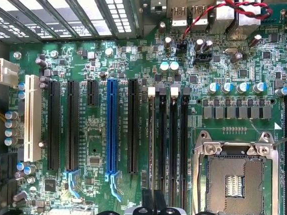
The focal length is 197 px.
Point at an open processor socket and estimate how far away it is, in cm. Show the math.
Position in the image: (237, 179)
Edge pixels: (193, 183), (278, 184)
Size in pixels = √((278 - 193)² + (184 - 183)²) = 85 px
Real size ≈ 7.7 cm
Depth = focal length × real size / size in pixels = 197 × 7.7 / 85 = 17.8 cm
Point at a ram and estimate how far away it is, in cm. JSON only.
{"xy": [151, 144], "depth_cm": 18.9}
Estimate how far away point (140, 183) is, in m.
0.194
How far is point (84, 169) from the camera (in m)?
0.201
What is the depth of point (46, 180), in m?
0.204
